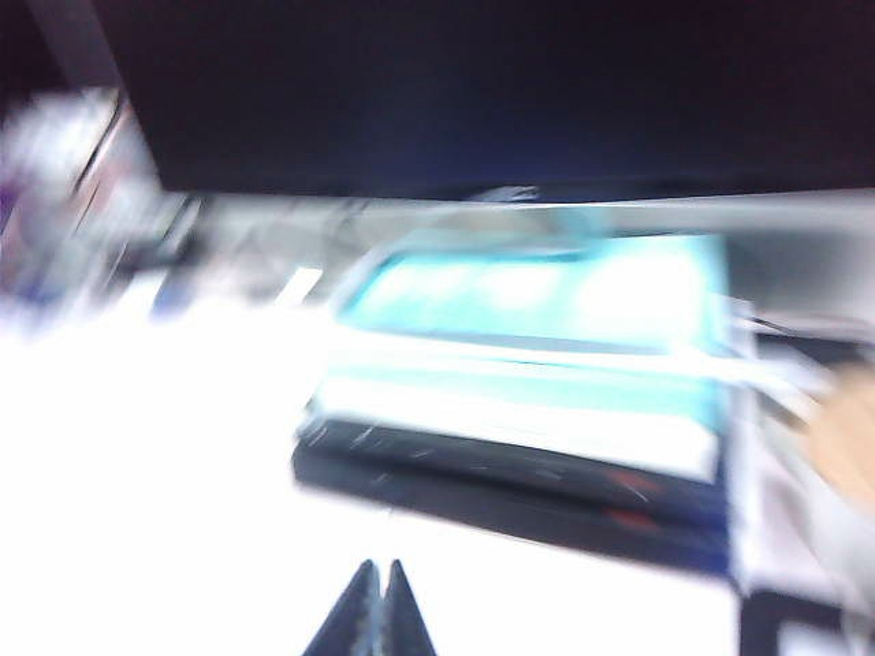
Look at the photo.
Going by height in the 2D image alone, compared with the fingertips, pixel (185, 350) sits higher.
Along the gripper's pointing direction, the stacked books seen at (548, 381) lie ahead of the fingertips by 24.6 cm.
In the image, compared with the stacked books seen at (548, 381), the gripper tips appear lower.
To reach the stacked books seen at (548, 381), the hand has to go right.
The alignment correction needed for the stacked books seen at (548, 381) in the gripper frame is 6.7 cm right and 14.6 cm down.
